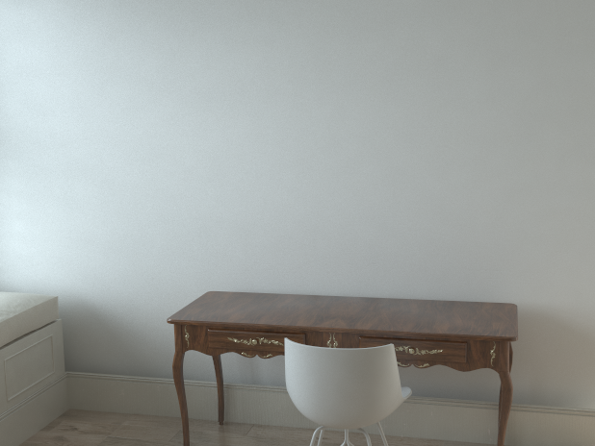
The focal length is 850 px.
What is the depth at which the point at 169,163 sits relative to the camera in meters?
4.17

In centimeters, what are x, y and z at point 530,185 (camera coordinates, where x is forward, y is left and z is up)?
(379, -102, 17)

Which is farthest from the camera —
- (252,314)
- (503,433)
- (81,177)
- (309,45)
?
(81,177)

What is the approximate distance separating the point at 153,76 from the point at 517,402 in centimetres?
230

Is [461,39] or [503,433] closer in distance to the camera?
[503,433]

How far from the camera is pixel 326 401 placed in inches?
121

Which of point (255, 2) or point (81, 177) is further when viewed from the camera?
point (81, 177)

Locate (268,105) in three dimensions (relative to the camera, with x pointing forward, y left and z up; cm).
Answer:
(401, 14, 55)

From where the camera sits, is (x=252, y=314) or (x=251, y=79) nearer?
(x=252, y=314)

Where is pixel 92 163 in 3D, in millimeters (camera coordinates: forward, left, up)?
(4273, 1032, 299)

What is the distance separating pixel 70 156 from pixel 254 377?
145 cm

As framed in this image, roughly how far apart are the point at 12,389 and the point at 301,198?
5.29 feet

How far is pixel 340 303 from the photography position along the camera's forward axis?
151 inches

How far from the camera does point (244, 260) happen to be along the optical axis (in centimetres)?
416

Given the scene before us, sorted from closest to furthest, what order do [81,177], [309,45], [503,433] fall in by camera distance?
1. [503,433]
2. [309,45]
3. [81,177]

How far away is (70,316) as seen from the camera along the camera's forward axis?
14.6ft

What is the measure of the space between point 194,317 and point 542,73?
1.82 metres

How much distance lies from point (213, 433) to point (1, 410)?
0.98m

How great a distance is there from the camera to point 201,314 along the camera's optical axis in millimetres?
3674

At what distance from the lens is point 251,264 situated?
4.15 meters

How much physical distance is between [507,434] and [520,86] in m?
1.55

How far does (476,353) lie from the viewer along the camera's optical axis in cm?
333

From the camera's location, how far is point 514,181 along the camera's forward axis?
3799mm
